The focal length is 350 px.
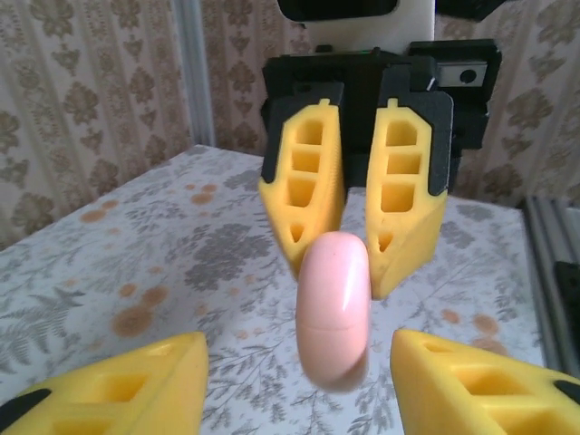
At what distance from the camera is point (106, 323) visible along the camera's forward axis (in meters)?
0.404

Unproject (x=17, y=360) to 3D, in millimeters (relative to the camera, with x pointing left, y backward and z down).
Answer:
(286, -363, 148)

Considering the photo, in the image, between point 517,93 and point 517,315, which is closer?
point 517,315

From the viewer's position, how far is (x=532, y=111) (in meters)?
0.595

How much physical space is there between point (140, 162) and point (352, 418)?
2.096 ft

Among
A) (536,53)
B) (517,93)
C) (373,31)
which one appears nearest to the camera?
(373,31)

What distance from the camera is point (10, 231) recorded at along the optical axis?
20.85 inches

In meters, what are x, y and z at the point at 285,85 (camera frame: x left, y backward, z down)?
(0.003, -0.151, -0.057)

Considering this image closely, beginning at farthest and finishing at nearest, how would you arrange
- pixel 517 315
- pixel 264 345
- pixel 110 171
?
pixel 110 171 → pixel 517 315 → pixel 264 345

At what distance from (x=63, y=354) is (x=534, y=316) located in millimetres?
535

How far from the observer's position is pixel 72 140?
1.943ft

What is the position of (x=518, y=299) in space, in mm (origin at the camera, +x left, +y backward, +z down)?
(-286, -443, 103)

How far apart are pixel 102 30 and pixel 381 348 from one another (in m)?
0.664

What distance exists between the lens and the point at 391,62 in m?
0.135

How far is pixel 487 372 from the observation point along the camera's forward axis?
0.226ft

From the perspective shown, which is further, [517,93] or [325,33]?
[517,93]

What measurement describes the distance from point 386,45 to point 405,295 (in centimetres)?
35.9

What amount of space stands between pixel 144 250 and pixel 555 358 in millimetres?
531

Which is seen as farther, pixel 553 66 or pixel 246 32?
pixel 246 32

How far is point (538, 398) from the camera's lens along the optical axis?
0.189 feet

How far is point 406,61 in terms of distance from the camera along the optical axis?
13.3cm

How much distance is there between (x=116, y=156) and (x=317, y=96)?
652 millimetres

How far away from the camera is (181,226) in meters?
0.572
